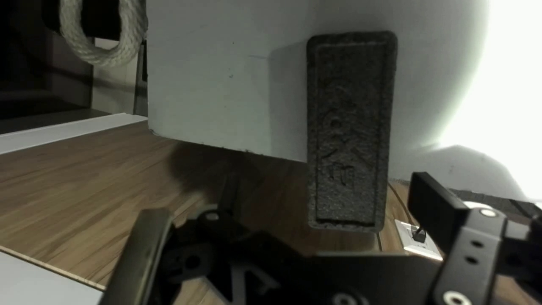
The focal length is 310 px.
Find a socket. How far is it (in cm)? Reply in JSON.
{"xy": [407, 237], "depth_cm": 75.4}
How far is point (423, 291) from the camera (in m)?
0.081
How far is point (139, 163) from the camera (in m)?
0.864
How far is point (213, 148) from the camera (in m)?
1.114
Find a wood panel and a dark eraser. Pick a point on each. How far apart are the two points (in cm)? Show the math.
Wood panel: pixel (85, 178), depth ~ 72.2 cm
Dark eraser: pixel (351, 131), depth ~ 18.1 cm
Difference in the image plane ~ 48.3 cm
Depth difference = 72.2 - 18.1 = 54.1 cm
Total distance = sqrt(difference in the image plane**2 + depth difference**2) = sqrt(48.3**2 + 54.1**2) = 72.5 cm
